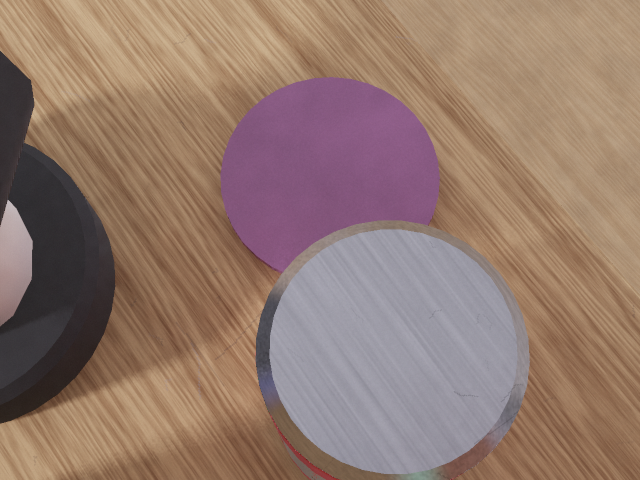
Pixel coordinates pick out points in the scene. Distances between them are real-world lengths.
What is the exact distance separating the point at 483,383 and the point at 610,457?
127 mm

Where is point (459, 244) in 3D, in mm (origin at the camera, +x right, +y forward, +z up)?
(39, 267, -1)

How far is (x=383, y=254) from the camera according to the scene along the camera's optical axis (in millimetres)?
264

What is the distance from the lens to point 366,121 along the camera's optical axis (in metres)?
0.391

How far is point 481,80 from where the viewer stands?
1.369 m

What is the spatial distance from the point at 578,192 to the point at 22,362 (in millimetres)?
1091

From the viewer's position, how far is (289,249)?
37.6cm

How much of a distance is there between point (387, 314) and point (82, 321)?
0.427 ft

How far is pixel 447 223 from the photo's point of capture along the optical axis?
0.382 m

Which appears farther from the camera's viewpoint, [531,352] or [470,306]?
[531,352]

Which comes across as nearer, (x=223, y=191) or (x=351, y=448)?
(x=351, y=448)

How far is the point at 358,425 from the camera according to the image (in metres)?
0.250

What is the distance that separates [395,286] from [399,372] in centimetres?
2.3

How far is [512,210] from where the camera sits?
0.384m

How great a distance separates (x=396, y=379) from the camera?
0.254 meters

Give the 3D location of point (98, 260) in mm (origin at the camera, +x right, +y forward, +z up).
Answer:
(-80, 347, -7)

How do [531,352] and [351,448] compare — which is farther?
[531,352]
